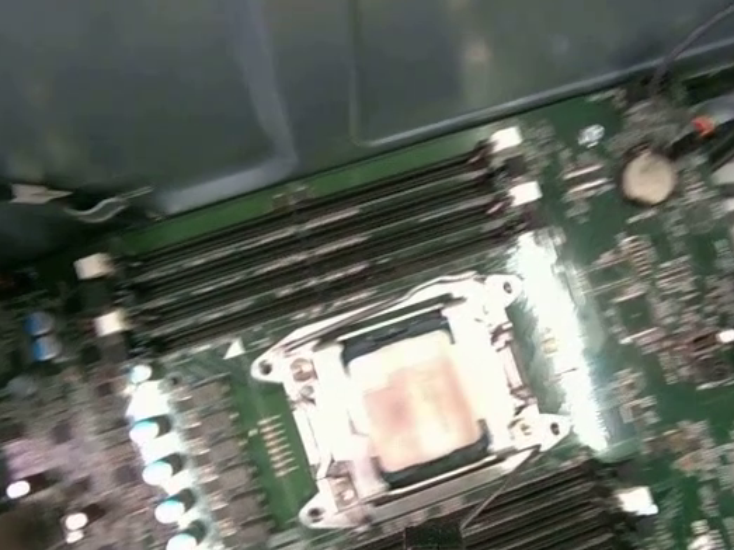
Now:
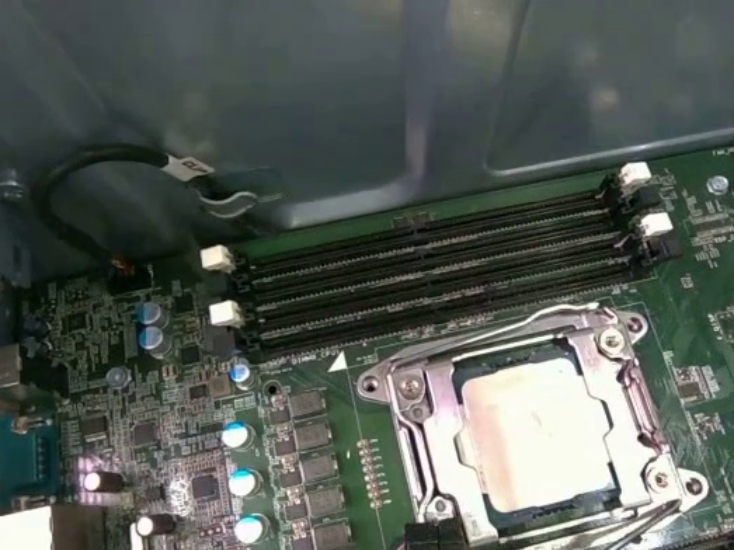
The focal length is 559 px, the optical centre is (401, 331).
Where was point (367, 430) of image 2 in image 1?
[267, 408]
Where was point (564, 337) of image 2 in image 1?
[443, 307]
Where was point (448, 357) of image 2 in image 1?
[336, 335]
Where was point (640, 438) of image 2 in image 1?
[510, 393]
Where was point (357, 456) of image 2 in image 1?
[260, 433]
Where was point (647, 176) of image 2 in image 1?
[517, 142]
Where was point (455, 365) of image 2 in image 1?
[342, 343]
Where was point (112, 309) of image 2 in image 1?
[1, 317]
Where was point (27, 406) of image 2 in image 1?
out of view
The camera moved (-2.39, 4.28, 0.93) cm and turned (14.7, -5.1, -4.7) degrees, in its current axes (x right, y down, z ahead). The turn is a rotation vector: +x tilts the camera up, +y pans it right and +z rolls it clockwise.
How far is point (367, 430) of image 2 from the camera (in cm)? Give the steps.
Same point in image 1: (267, 408)
Lens distortion: small
Corrected for the turn = (267, 408) rotated by (-14.7, 5.1, 4.7) degrees = (299, 550)
Parallax in y = 550 − 430 = 120 px
Pixels from centre = 550 − 331 = 219 px
Depth = (focal length × move down − pixels from centre × move ahead) / parallax = (559 × 4.28 − 219 × 0.93) / 120 = (2392.52 − 203.67) / 120 = 2188.85 / 120 = 18.2 cm
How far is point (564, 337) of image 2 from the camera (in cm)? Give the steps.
Same point in image 1: (443, 307)
Lens distortion: small
Corrected for the turn = (443, 307) rotated by (-14.7, 5.1, 4.7) degrees = (491, 459)
Parallax in y = 459 − 337 = 122 px
Pixels from centre = 459 − 331 = 128 px
Depth = (focal length × move down − pixels from centre × move ahead) / parallax = (559 × 4.28 − 128 × 0.93) / 122 = (2392.52 − 119.04) / 122 = 2273.48 / 122 = 18.6 cm
